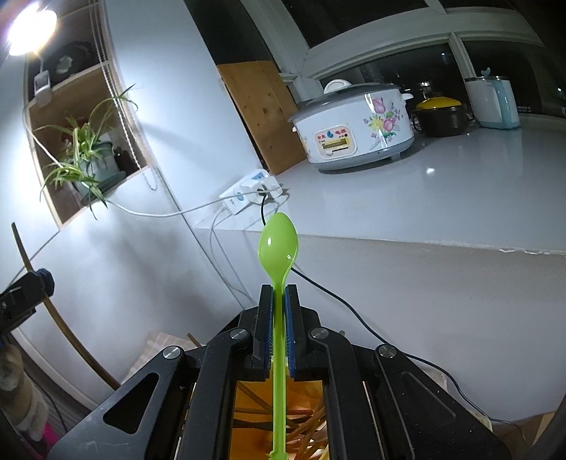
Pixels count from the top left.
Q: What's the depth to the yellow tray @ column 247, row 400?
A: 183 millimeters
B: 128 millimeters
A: A
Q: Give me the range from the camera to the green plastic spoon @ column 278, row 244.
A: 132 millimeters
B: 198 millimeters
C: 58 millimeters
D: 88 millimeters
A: A
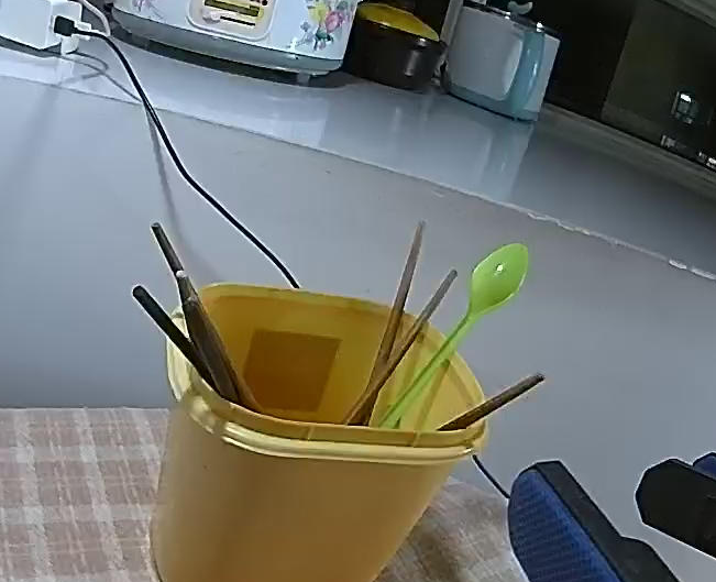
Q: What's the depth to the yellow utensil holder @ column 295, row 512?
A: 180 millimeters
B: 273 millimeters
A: B
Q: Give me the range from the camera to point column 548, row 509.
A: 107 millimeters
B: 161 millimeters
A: A
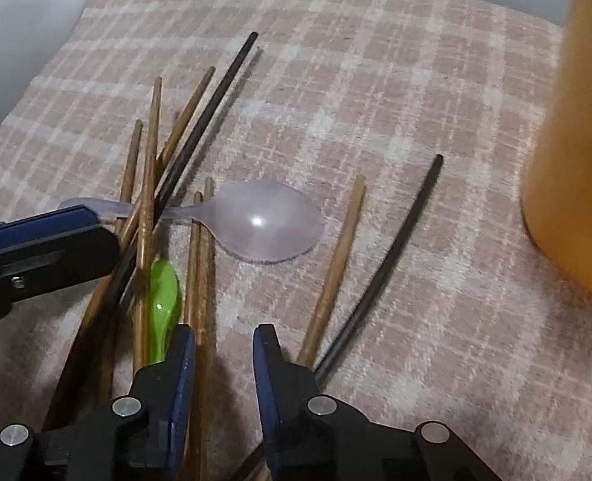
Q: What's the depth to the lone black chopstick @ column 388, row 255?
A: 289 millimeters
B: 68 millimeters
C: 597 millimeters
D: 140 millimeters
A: D
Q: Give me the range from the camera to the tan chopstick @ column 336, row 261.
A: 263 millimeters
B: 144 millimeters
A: B
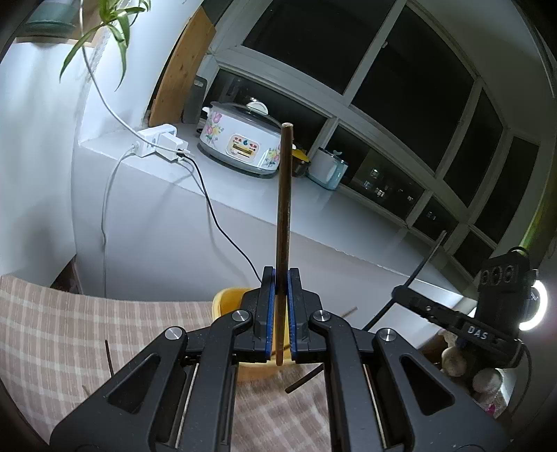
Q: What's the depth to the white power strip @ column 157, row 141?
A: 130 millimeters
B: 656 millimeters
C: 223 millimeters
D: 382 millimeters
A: D
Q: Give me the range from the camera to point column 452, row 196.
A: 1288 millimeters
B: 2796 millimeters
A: A
